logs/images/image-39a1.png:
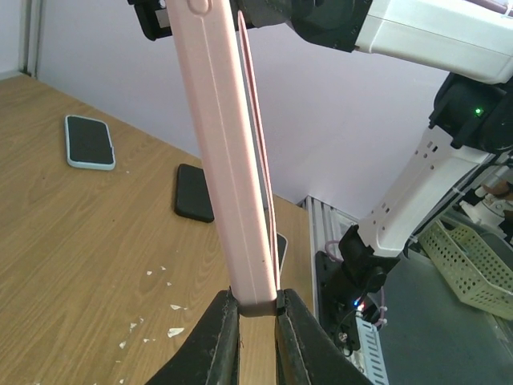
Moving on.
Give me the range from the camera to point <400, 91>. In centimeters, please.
approximately 66.7 centimeters
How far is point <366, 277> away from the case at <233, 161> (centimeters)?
approximately 47.2 centimeters
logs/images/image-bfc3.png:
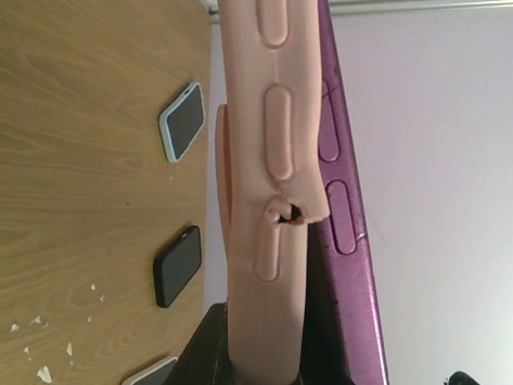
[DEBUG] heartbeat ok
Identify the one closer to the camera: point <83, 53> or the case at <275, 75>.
the case at <275, 75>
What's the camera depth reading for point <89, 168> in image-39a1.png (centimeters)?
approximately 53.5 centimeters
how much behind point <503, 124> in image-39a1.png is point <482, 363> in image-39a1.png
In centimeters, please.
approximately 30.5 centimeters
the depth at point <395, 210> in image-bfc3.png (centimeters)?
approximately 76.2 centimeters
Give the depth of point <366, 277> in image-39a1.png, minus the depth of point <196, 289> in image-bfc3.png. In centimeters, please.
-25.1 centimeters
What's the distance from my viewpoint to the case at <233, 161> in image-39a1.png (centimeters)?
approximately 7.0 centimeters
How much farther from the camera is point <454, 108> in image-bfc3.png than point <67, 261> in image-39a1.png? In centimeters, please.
34.7 centimeters
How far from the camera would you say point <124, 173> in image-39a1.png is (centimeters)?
approximately 57.1 centimeters
